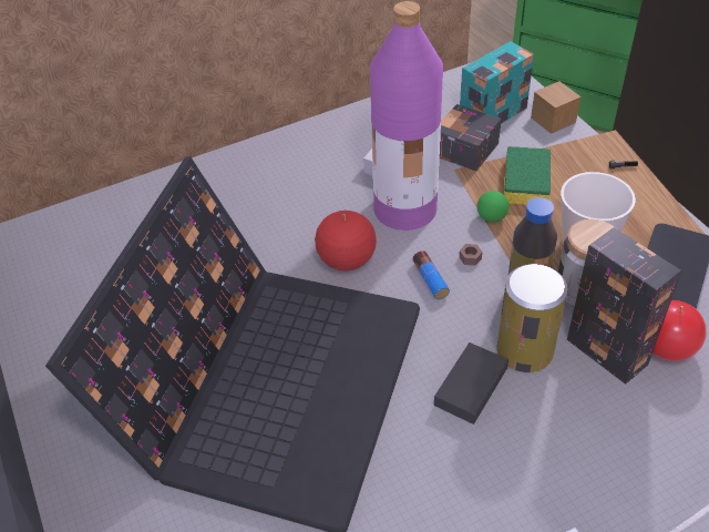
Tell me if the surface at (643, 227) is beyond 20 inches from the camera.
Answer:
Yes.
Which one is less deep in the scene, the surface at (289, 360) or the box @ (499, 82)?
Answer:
surface at (289, 360)
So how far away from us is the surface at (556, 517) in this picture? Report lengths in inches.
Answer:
34.4
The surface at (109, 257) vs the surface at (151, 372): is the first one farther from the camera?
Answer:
Yes.
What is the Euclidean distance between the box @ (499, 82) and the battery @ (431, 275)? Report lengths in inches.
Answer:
13.6
